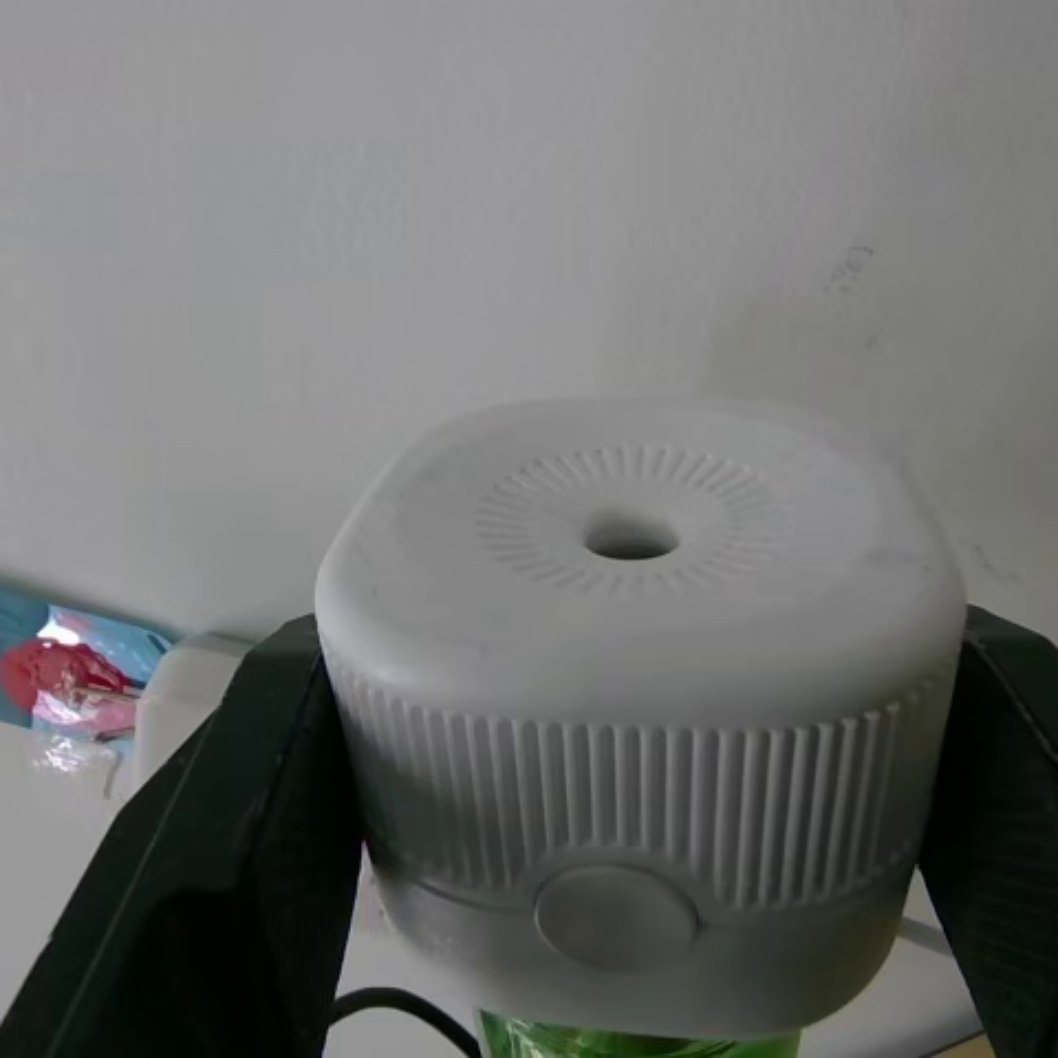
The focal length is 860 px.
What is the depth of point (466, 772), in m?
0.067
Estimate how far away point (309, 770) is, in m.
0.070
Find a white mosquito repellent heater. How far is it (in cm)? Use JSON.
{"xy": [642, 638], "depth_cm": 6.5}
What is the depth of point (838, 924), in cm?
7.3
